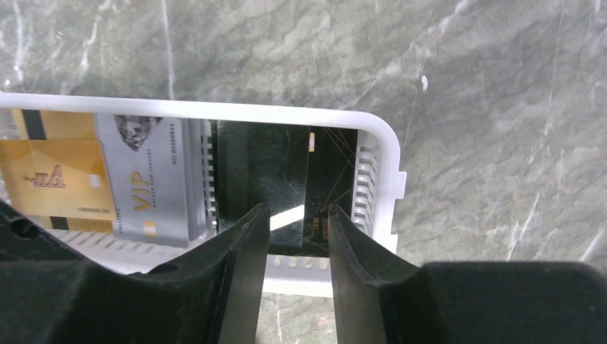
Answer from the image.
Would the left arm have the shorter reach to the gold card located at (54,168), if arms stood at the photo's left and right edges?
yes
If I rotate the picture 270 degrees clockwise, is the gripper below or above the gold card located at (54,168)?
above
